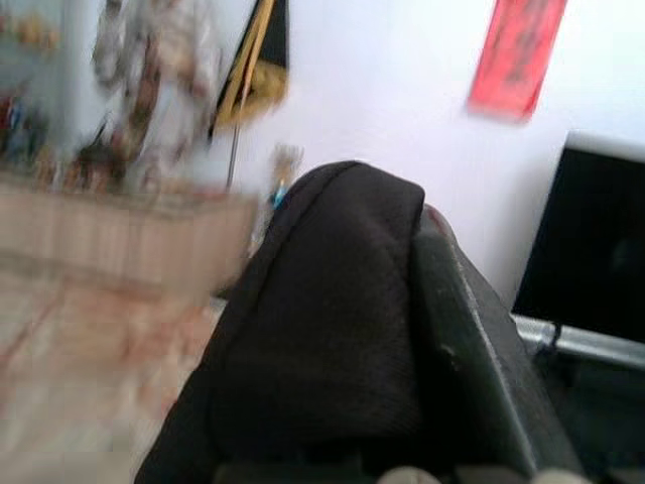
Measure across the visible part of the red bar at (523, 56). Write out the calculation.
Real size ~ 18.3 cm
Opposite edges: (485, 45), (547, 63)
Size in pixels = sqrt((547 - 485)**2 + (63 - 45)**2) = 65 px
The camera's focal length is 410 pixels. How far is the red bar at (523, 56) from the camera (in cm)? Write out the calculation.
Distance from the camera = focal length * real size / size in pixels = 410 * 18.3 / 65 = 115.4 cm
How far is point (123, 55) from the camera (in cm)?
115.4
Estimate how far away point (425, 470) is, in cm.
6.4
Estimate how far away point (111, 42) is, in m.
1.152
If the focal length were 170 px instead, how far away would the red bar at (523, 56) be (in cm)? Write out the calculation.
Distance from the camera = focal length * real size / size in pixels = 170 * 18.3 / 65 = 47.9 cm
